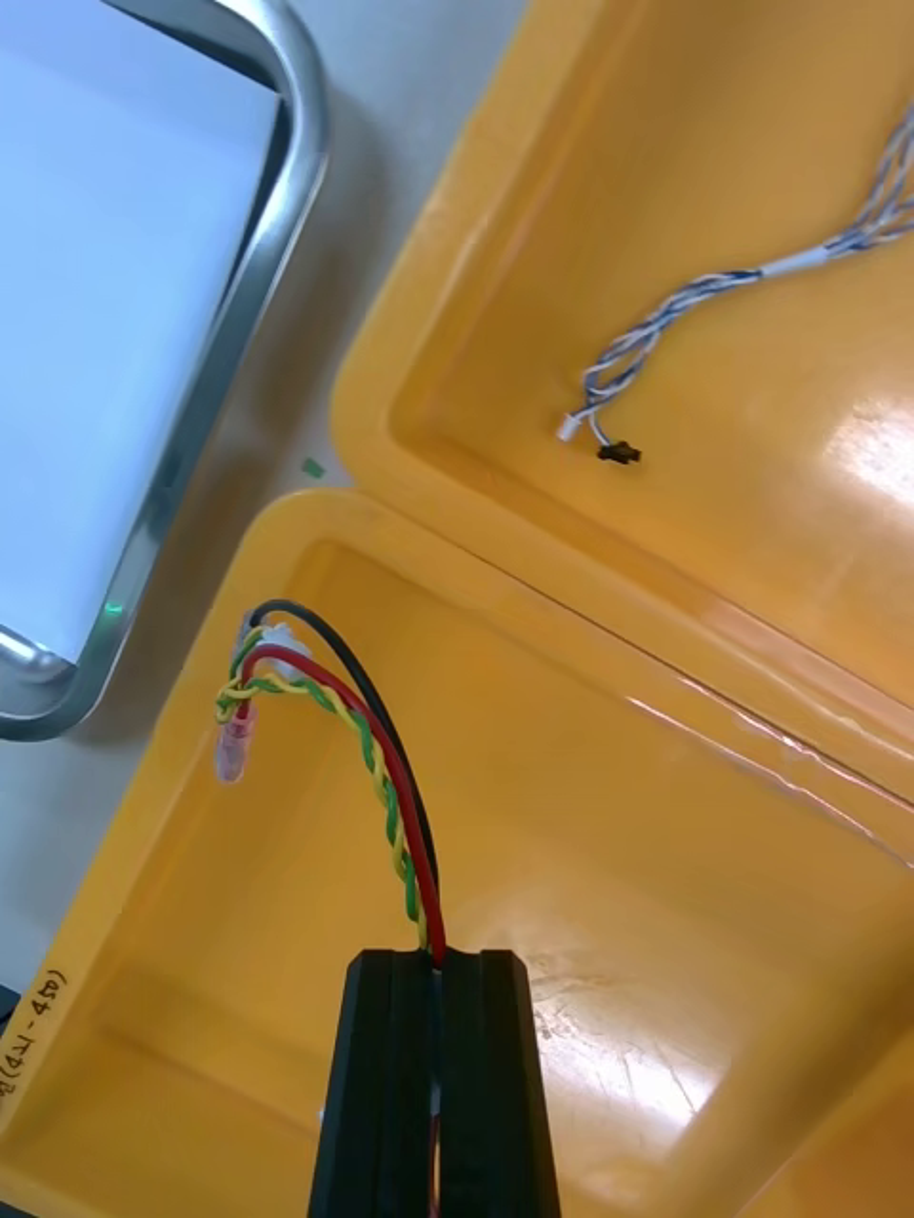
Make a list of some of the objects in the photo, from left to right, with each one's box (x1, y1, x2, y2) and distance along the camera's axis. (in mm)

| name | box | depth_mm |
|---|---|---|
| metal tray | [0, 0, 329, 740] | 273 |
| white paper sheet | [0, 0, 278, 660] | 242 |
| yellow plastic bin | [0, 493, 914, 1218] | 304 |
| yellow plastic bin | [335, 0, 914, 797] | 236 |
| blue white wire harness | [558, 103, 914, 464] | 234 |

